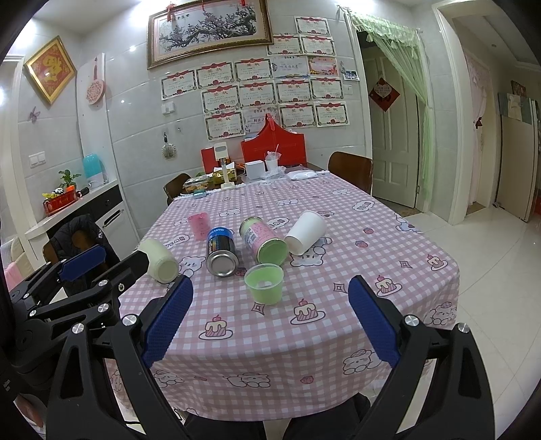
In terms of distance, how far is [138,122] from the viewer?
4.075 feet

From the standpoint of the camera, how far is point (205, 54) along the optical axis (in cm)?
111.8

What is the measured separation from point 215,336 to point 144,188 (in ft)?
5.127

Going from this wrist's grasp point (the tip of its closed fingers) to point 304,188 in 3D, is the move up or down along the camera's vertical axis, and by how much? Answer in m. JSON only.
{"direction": "up", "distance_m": 0.170}

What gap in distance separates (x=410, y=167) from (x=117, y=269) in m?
2.599

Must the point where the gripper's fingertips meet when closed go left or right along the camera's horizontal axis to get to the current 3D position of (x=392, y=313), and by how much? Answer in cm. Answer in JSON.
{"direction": "right", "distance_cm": 5.6}

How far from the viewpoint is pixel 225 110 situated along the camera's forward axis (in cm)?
132.6

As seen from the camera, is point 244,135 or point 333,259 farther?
point 244,135

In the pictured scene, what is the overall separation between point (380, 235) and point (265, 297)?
0.327 m

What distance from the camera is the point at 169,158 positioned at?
1400 millimetres

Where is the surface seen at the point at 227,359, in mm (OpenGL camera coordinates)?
(-62, -202, -248)

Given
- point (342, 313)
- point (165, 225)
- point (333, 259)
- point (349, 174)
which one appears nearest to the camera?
point (342, 313)

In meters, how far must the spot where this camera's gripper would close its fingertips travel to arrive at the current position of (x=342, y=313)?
0.220

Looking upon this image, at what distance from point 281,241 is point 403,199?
2.420m

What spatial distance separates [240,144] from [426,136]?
1903 mm

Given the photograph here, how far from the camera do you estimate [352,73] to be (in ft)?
4.252

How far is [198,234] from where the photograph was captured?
1.841 ft

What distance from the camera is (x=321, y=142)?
1515 mm

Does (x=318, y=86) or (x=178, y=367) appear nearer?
(x=178, y=367)

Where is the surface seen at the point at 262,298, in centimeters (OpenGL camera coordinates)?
(-1.2, -12.5, -32.1)

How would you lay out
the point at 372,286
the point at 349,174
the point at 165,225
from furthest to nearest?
the point at 349,174
the point at 165,225
the point at 372,286

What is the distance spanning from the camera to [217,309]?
12.96 inches

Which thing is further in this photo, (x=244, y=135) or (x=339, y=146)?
(x=339, y=146)

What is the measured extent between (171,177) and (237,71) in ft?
3.093

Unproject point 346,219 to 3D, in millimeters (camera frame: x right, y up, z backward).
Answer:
(216, 2, -562)

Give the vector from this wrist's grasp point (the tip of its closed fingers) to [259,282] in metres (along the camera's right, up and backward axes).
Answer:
(-0.018, -0.073, -0.228)

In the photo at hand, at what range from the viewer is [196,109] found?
1288 millimetres
